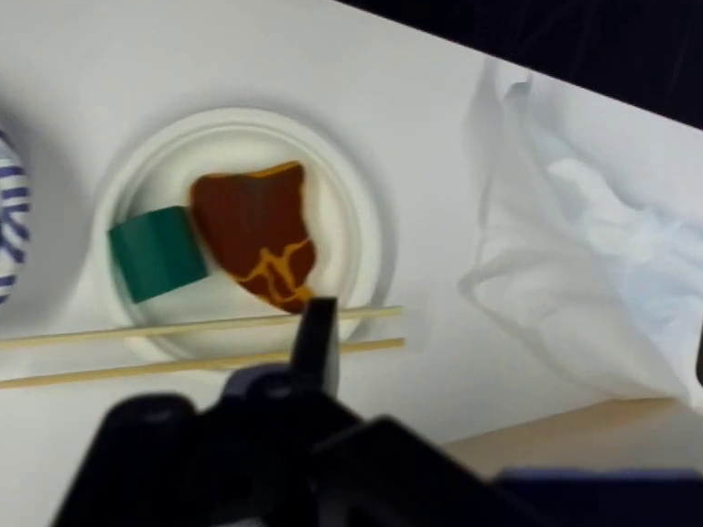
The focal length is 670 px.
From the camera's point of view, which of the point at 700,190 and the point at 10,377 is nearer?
the point at 700,190

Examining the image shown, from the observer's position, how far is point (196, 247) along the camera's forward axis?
358 millimetres

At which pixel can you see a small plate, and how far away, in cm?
(357,237), 35.7 cm

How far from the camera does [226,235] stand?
1.161 feet

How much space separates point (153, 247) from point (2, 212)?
0.246ft

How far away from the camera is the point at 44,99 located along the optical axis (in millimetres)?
379

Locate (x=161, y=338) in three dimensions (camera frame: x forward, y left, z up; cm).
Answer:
(36.9, 10.2, -4.0)

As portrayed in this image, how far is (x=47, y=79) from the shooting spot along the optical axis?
1.241ft

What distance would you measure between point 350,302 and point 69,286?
15.7cm

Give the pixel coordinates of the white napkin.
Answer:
(569, 273)

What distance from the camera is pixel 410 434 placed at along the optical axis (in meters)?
0.096

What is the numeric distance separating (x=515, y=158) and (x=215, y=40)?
177 millimetres

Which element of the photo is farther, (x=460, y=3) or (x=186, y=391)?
(x=460, y=3)

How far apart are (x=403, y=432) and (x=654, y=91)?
1.209 metres

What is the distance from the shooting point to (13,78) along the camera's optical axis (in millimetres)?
380

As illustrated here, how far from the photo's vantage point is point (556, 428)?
0.349 meters

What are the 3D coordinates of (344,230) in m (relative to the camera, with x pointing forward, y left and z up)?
(0.363, 0.003, 0.018)

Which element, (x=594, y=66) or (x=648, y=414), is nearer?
(x=648, y=414)

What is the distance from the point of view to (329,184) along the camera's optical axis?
361 millimetres

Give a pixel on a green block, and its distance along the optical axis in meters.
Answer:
[157,255], 0.345 meters
